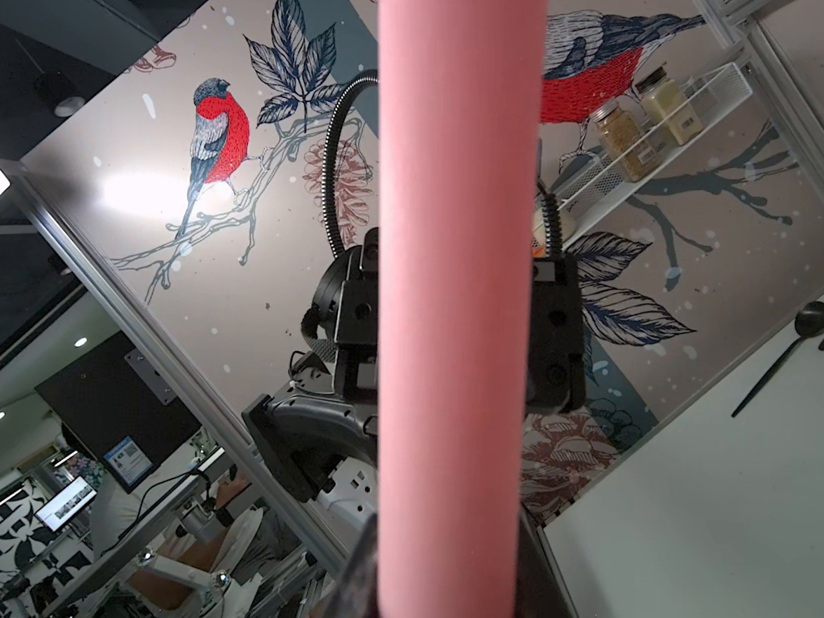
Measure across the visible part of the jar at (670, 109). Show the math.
True span ≈ 10.4 cm
Edges: (646, 77), (692, 137)
Span in the image = √((692 − 646)² + (137 − 77)²) = 76 px
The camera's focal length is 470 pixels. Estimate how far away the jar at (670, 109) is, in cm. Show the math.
Depth = focal length × true span / span in the image = 470 × 10.4 / 76 = 64.3 cm
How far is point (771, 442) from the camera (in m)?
0.589
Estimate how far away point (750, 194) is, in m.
0.801
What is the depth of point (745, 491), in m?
0.562
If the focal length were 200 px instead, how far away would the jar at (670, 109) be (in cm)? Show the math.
Depth = focal length × true span / span in the image = 200 × 10.4 / 76 = 27.4 cm
